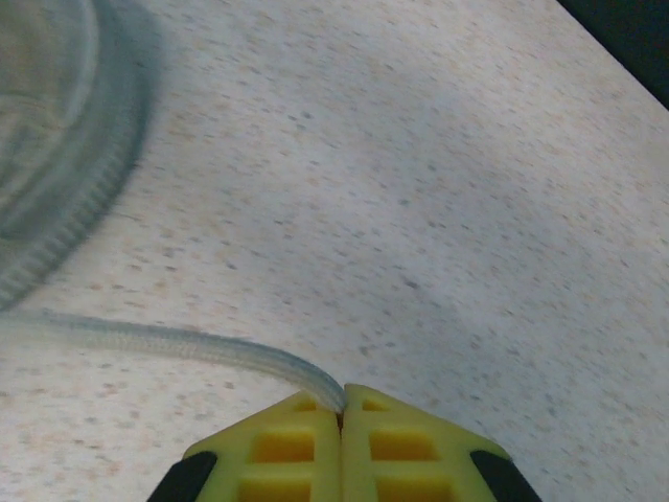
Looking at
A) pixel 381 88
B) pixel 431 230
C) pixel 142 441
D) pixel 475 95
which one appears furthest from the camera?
pixel 475 95

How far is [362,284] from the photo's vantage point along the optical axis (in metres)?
0.207

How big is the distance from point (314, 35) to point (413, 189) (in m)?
0.112

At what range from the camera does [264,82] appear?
8.89 inches

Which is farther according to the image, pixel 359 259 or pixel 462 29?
pixel 462 29

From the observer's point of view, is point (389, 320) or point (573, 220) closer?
point (389, 320)

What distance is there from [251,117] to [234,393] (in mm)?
139

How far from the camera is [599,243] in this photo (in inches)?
10.46

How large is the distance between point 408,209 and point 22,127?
0.174m

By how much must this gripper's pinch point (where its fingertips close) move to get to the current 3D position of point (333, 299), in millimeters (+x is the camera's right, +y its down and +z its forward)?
(-2, -13, 107)

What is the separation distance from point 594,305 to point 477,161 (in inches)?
4.48

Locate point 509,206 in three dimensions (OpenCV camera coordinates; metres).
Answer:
(0.107, -0.030, 0.252)

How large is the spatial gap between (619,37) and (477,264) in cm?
25.7

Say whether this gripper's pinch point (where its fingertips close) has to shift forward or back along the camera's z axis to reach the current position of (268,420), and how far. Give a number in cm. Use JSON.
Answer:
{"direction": "back", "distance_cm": 2.0}

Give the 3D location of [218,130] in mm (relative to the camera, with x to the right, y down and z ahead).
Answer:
(-60, -64, 209)

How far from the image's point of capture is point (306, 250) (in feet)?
0.668

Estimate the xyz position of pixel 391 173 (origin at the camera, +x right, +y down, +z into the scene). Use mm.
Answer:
(31, -47, 233)

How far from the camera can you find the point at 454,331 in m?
0.215

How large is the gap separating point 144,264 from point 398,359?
12.6 cm

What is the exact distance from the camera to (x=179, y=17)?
0.222 meters

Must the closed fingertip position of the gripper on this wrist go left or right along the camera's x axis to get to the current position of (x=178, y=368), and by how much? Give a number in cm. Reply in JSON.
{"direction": "left", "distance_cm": 6.8}

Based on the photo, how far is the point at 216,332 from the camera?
0.180m

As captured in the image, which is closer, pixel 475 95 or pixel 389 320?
pixel 389 320

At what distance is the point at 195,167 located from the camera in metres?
0.200

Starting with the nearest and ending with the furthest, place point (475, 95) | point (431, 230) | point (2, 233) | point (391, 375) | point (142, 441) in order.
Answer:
point (2, 233), point (142, 441), point (391, 375), point (431, 230), point (475, 95)

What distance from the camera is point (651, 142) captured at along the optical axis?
31.4cm

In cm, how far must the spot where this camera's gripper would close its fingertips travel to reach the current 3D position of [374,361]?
10.7
